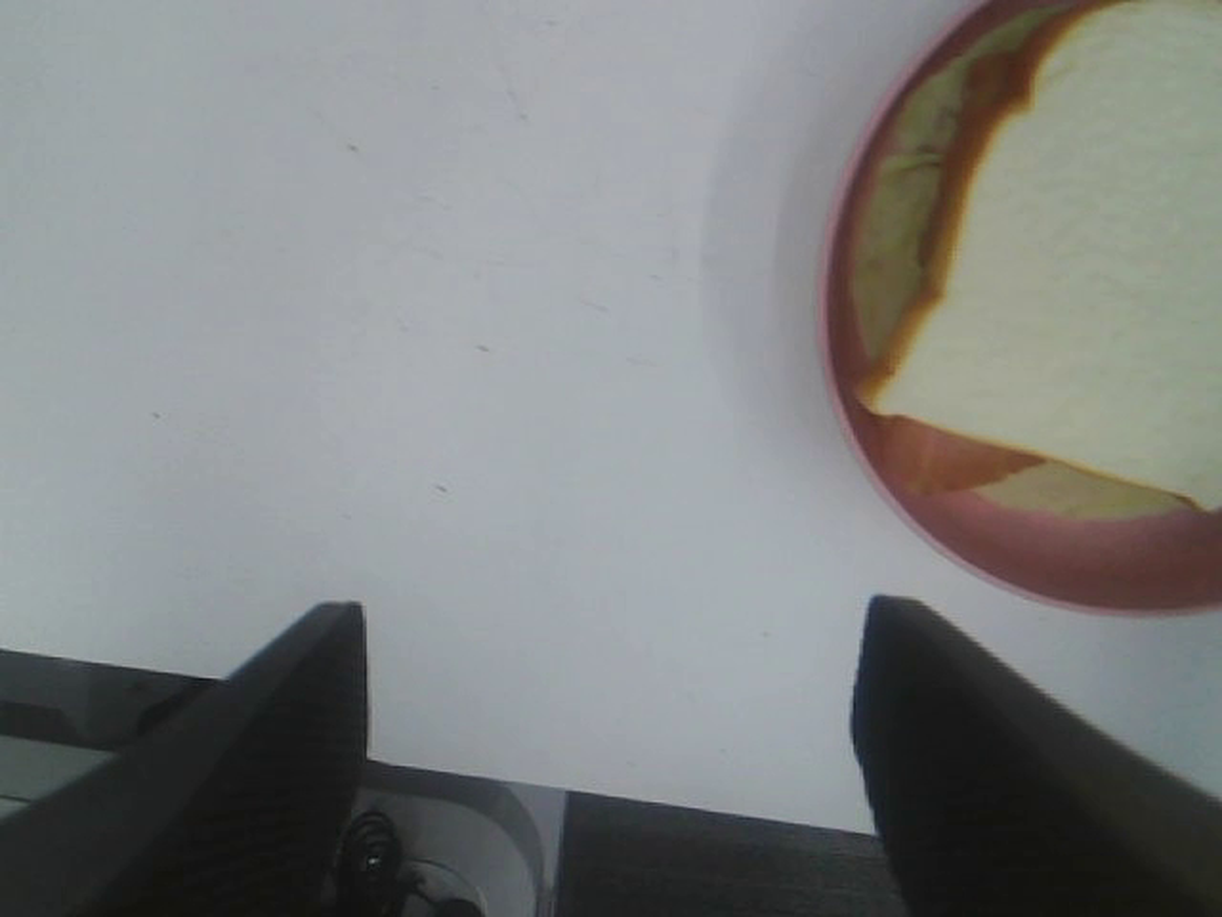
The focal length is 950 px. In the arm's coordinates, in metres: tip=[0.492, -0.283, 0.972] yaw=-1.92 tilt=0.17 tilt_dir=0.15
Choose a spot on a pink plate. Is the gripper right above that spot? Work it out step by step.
Pink plate: at (1156, 564)
Where the gripper would land: (648, 378)
Offset right in the image ≈ 0.168 m
Offset up in the image ≈ -0.056 m
Image right, in the arm's axes = (cos(yaw), sin(yaw)) = (cos(-1.92), sin(-1.92)) = (-0.342, -0.940)
Image up, in the arm's axes = (-sin(yaw), cos(yaw)) = (0.940, -0.342)
Move = offset right × image right + offset up × image up = 0.168 × (-0.342, -0.940) + (-0.056) × (0.940, -0.342) = (-0.110, -0.139) m
Target = tip + move = (0.492, -0.283) + (-0.110, -0.139) = (0.382, -0.422) m
Distance to move = √((-0.110)² + (-0.139)²) = 0.177 m
Lined up (within 0.02 m)? 0.177 ≥ 0.02, so no
